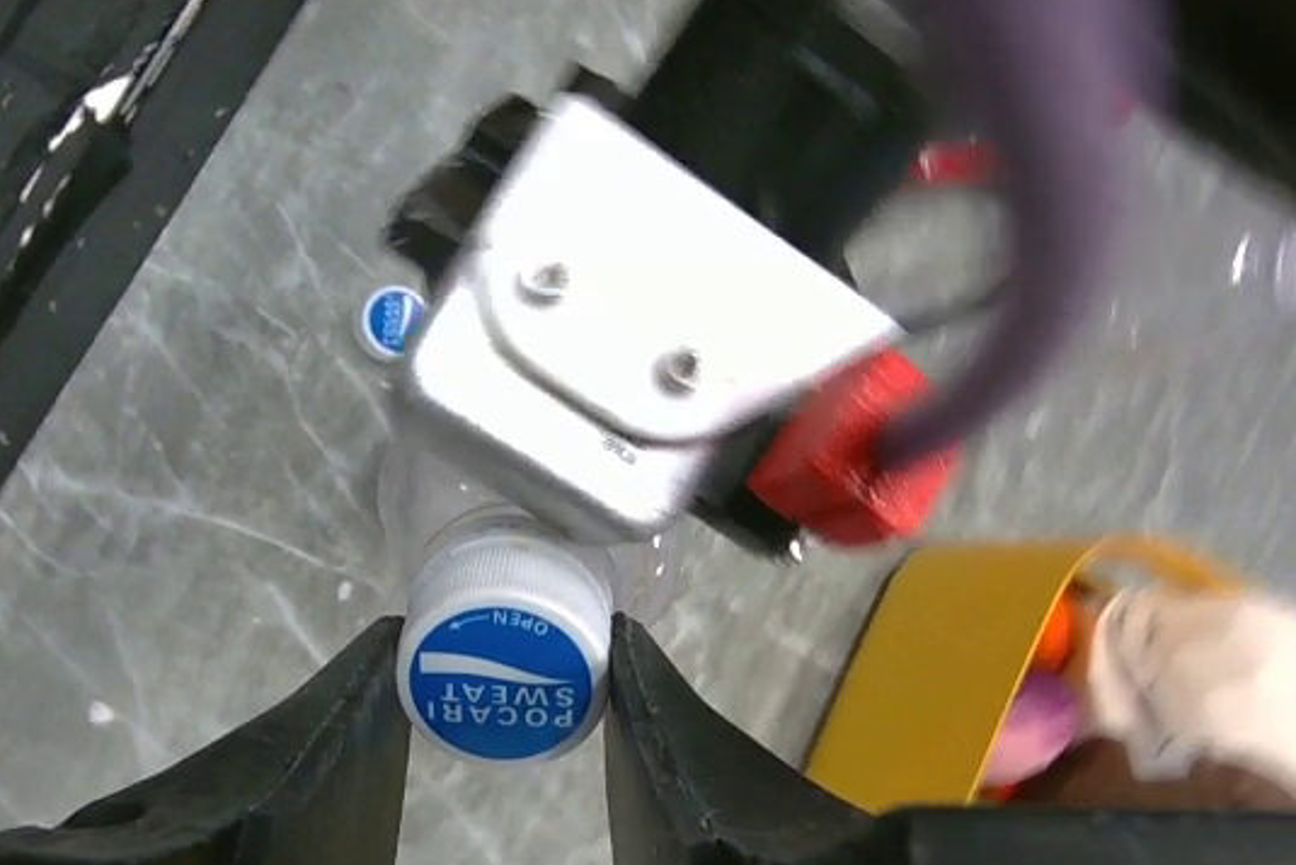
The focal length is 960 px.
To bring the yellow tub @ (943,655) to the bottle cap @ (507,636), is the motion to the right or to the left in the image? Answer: Left
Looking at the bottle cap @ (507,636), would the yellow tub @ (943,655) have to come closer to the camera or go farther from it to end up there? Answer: Closer
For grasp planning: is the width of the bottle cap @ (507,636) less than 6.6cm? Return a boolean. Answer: True
